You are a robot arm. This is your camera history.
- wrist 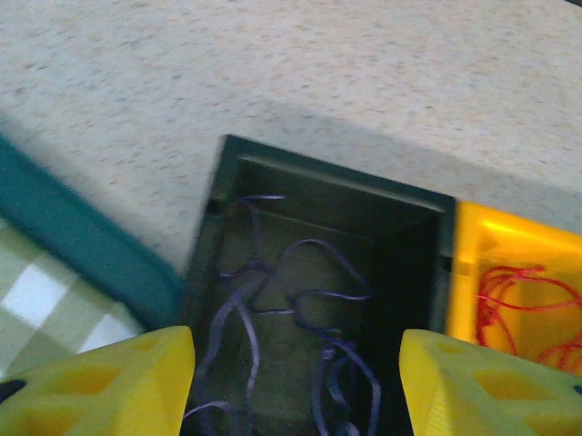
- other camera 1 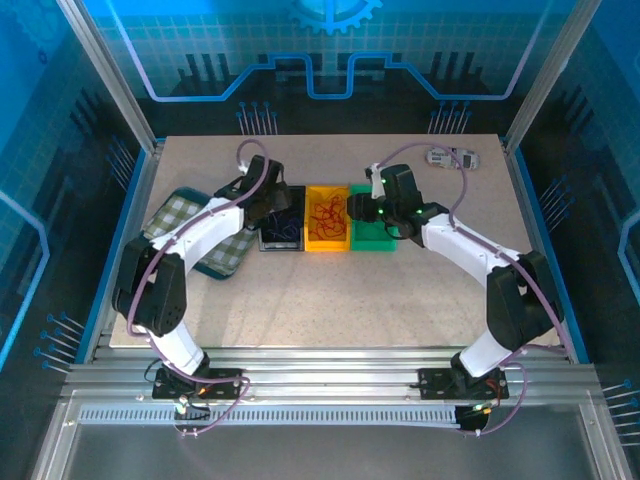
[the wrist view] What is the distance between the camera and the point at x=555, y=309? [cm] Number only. 22.7
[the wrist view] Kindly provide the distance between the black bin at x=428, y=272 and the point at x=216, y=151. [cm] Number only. 15.1
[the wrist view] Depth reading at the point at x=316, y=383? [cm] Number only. 21.3
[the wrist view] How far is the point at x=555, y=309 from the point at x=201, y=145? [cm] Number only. 25.5
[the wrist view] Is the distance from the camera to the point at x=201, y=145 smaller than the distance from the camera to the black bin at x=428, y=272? No
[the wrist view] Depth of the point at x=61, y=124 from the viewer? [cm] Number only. 21.9
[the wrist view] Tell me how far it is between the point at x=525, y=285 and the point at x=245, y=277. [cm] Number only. 19.9
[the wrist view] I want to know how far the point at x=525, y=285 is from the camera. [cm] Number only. 25.1
